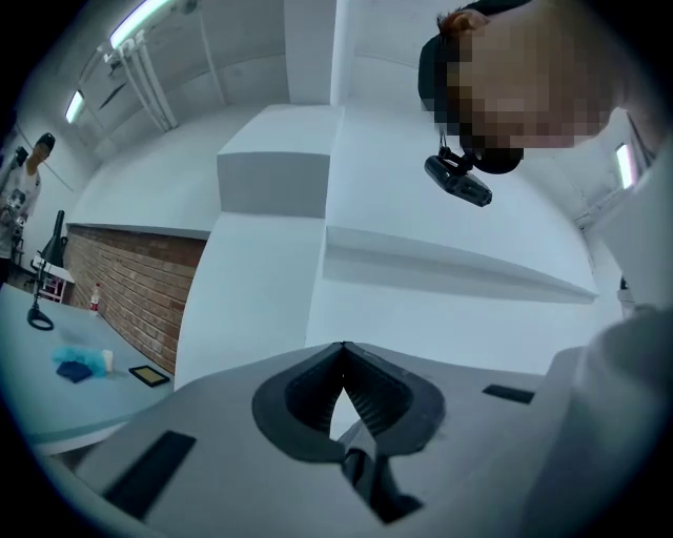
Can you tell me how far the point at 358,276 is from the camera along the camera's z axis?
2.108 ft

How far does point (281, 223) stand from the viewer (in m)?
0.48

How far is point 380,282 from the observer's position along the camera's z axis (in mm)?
643

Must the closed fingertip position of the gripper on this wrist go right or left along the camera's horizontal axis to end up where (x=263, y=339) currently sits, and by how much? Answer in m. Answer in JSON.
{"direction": "left", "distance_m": 0.200}

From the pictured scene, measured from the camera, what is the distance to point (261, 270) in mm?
425

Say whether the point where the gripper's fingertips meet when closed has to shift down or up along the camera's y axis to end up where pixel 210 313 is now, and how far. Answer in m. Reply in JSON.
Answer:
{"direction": "down", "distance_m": 0.076}

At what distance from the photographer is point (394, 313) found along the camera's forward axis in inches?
23.77

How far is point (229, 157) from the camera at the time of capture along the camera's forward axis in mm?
389

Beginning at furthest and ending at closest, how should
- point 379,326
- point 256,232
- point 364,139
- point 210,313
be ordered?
point 364,139 > point 379,326 > point 256,232 > point 210,313

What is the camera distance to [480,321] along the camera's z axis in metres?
0.61

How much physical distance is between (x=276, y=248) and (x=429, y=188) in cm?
71.2

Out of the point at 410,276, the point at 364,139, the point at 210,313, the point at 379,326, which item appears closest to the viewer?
the point at 210,313

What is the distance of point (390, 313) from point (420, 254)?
0.915ft

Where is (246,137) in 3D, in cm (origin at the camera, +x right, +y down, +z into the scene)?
(-32.9, -47.0, 42.3)

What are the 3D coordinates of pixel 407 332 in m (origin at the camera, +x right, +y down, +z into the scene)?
(0.274, 0.257, 0.580)

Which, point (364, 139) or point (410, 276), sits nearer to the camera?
point (410, 276)

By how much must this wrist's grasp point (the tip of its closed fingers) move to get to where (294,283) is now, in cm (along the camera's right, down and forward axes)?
(-12.7, -1.3, 31.0)

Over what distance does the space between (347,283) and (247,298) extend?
369 mm

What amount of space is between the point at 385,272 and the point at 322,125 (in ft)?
2.09

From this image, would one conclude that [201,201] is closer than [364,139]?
Yes

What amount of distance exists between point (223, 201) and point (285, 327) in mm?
482

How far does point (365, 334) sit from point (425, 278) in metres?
0.36

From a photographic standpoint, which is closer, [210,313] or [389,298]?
[210,313]

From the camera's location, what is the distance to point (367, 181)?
615mm

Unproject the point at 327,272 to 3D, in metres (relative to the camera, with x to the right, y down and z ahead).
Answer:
(-0.046, 0.018, 0.638)

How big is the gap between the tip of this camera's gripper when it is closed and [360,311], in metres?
0.51

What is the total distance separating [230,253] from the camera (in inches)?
17.16
